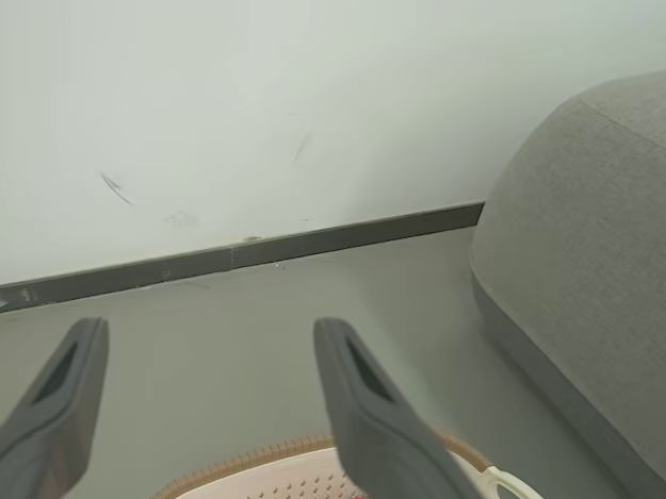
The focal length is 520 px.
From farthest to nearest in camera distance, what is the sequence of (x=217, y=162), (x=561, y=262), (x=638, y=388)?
(x=217, y=162) > (x=561, y=262) > (x=638, y=388)

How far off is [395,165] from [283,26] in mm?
284

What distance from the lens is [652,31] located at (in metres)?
0.863

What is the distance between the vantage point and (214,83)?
0.638 m

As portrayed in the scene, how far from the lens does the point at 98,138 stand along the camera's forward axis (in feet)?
2.007

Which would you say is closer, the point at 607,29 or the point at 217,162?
the point at 217,162

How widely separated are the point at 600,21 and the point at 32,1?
74.5 centimetres

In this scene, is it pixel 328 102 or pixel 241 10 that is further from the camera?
pixel 328 102

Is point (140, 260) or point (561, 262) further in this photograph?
point (140, 260)

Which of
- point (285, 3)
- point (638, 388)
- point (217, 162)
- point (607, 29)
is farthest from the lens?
point (607, 29)

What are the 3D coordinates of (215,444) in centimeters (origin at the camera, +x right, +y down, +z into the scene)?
(-13.2, 22.5, 56.7)

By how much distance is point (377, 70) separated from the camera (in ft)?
2.373

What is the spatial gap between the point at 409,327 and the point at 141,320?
0.384 m

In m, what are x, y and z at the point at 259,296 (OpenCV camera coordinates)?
(-0.110, 0.070, 0.774)

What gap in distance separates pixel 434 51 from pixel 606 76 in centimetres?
31.4

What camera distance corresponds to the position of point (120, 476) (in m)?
0.515

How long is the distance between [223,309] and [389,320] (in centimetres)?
24.1

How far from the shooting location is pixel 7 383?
580mm

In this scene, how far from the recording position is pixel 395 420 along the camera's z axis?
0.243 ft

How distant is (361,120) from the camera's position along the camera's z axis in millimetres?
758

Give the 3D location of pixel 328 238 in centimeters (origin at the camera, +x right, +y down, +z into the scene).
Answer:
(-0.9, -1.7, 85.8)

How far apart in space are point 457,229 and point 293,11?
494 mm

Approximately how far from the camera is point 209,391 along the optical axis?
624mm
